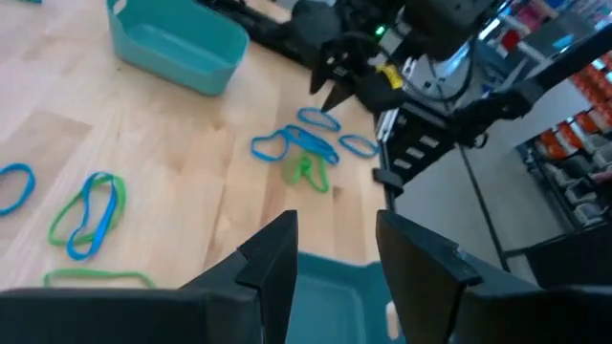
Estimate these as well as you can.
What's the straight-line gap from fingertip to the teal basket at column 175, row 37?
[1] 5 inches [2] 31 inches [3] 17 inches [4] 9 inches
[3] 17 inches
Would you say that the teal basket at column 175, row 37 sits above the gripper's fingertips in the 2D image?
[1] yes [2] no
[1] yes
